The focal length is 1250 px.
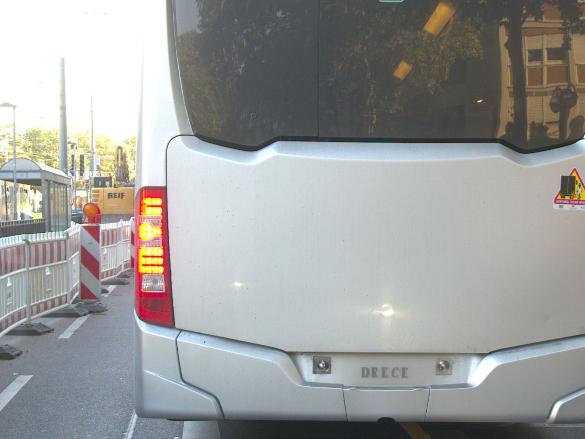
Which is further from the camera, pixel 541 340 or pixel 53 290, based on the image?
pixel 53 290

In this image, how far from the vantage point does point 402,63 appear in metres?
6.02

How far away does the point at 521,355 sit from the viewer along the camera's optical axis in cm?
604

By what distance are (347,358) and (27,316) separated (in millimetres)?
8184

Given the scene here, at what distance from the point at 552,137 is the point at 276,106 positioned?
1.34m

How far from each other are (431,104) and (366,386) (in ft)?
4.54

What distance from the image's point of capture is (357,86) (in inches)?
238

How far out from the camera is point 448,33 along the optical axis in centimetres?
602

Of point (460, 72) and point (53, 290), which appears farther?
point (53, 290)

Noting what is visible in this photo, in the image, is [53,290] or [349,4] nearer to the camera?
[349,4]

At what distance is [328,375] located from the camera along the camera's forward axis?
6067 mm

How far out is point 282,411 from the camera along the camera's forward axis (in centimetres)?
605

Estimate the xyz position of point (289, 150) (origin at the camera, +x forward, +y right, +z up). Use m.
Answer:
(6.23, -0.02, 0.34)

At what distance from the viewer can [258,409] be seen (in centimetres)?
608

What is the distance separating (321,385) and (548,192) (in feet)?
4.72

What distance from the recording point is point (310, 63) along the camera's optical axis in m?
6.02

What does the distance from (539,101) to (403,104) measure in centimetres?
67

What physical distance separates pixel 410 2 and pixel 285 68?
27.0 inches

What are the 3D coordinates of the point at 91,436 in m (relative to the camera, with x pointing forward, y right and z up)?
(8.08, -1.29, -1.38)

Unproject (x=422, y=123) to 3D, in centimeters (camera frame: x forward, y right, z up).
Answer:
(607, 63, 46)

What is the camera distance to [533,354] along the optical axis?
236 inches
